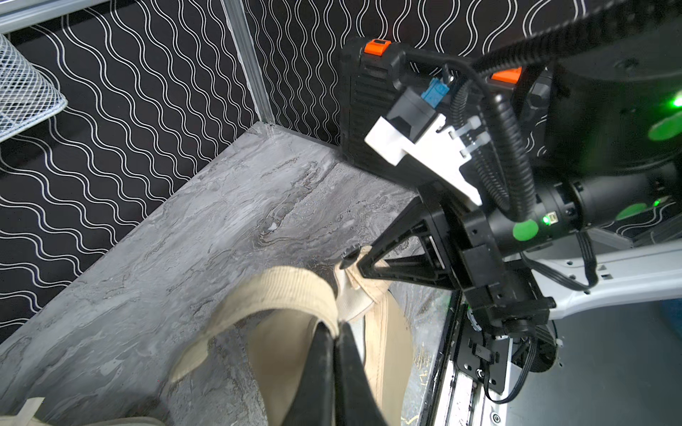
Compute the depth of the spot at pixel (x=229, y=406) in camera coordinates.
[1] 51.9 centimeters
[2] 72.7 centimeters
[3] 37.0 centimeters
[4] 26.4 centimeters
[3] 37.0 centimeters
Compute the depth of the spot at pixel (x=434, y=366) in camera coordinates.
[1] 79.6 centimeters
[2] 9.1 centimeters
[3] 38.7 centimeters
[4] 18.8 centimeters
[3] 38.7 centimeters
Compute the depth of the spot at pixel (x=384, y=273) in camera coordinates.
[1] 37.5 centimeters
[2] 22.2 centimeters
[2] 22.2 centimeters
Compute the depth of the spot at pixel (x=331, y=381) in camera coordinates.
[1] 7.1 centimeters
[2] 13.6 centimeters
[1] 7.1 centimeters
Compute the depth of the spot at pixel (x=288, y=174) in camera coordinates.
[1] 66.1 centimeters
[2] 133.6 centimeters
[1] 66.1 centimeters
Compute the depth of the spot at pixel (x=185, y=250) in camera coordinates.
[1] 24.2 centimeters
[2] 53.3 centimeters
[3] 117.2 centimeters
[2] 53.3 centimeters
